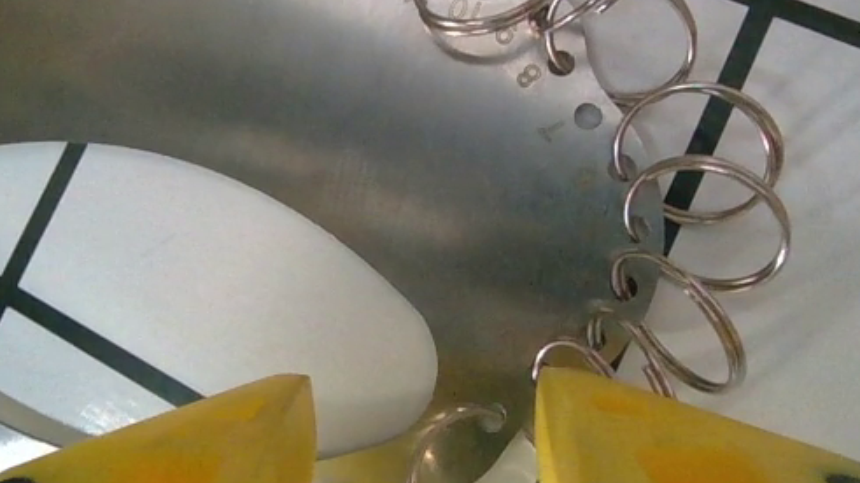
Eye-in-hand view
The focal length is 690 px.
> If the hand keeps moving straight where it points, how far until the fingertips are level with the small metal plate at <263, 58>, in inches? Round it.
I'd say 2 inches.
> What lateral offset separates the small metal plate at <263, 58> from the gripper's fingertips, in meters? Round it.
Probably 0.03 meters to the left.
